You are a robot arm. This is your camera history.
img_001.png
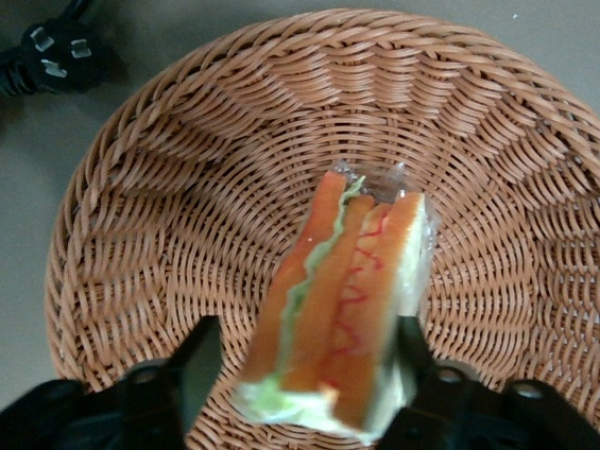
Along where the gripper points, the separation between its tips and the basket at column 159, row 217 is 6.6 centimetres.
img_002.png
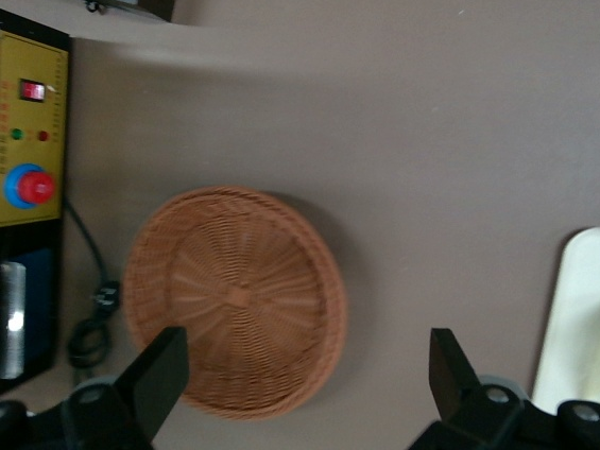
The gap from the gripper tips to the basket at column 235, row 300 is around 40.3 centimetres.
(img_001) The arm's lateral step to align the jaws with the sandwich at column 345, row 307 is 1.3 centimetres to the right.
